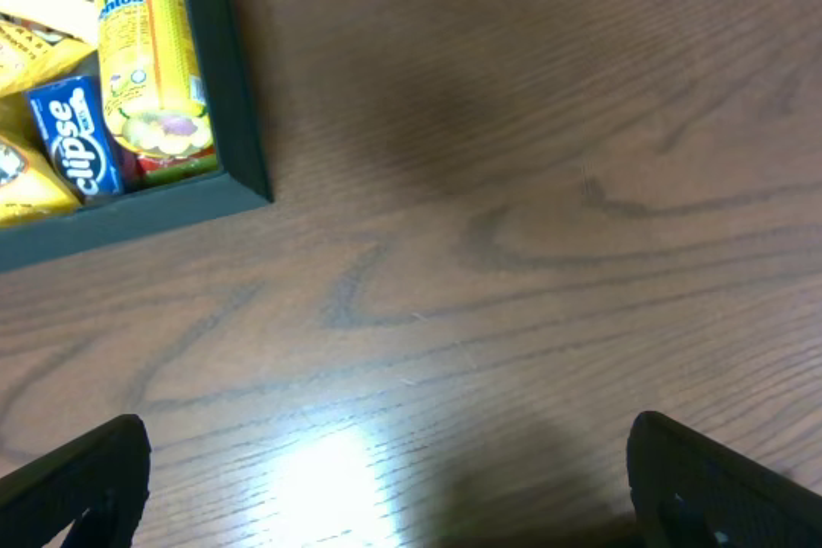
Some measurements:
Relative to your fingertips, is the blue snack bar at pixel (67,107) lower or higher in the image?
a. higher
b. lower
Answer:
a
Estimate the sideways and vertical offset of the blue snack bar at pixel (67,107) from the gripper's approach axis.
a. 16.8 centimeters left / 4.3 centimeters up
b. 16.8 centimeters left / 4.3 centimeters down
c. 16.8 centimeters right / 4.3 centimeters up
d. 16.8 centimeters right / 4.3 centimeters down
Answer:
a
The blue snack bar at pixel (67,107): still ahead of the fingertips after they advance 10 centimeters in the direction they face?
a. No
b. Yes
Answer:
b
